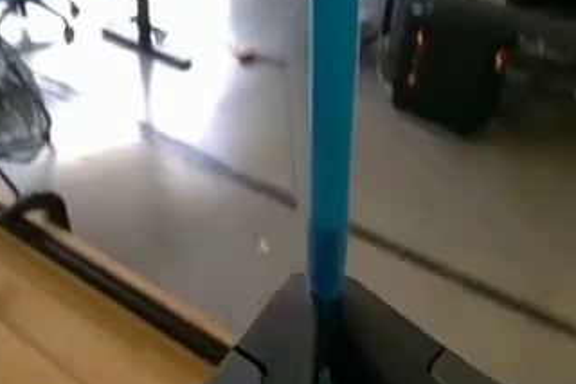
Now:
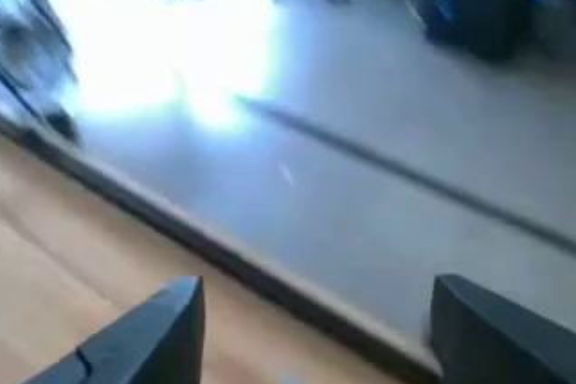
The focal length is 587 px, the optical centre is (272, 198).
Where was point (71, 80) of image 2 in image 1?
[49, 150]
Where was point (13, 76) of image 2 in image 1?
out of view
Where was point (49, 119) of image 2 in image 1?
[37, 202]
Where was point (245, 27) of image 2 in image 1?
[221, 95]
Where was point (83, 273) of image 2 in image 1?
[77, 372]
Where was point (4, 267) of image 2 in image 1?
out of view
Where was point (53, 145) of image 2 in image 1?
[45, 232]
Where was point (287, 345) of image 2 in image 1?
out of view
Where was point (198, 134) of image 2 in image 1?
[171, 200]
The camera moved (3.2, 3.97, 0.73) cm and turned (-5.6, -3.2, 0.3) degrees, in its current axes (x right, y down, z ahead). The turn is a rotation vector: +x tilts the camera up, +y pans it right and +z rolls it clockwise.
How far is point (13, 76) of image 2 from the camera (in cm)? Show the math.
Match in image 1: out of view, so can't triangulate
Estimated depth ≈ 217.0 cm
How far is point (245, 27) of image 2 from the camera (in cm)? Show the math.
Match in image 1: (221, 95)
Lens distortion: small
Corrected for the turn = (221, 95) rotated by (5.6, 3.2, -0.3) degrees = (252, 35)
Parallax in y = 35 - 27 = 8 px, too small to triangulate
Estimated depth ≈ 285.4 cm
